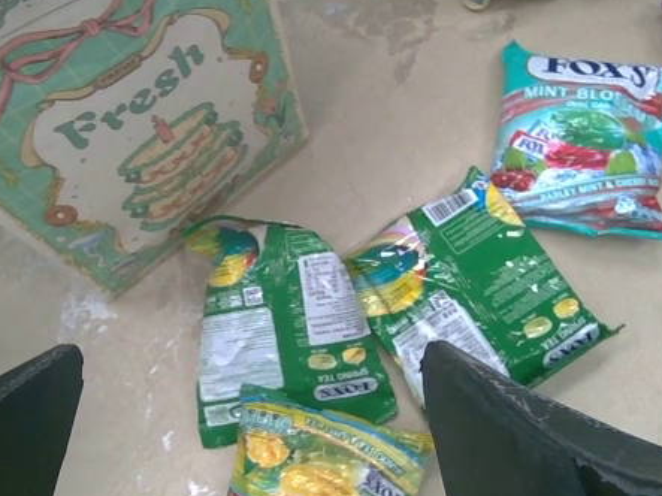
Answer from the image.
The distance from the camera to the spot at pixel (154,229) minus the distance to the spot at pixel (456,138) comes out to -8.1 centimetres.
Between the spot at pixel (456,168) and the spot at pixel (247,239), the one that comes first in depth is the spot at pixel (247,239).
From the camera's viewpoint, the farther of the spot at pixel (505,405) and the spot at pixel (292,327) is the spot at pixel (292,327).
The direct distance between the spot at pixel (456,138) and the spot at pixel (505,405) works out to 39.5 centimetres.
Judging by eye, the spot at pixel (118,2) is 24.3 centimetres from the camera.
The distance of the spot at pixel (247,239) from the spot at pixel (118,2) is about 18.5 centimetres.
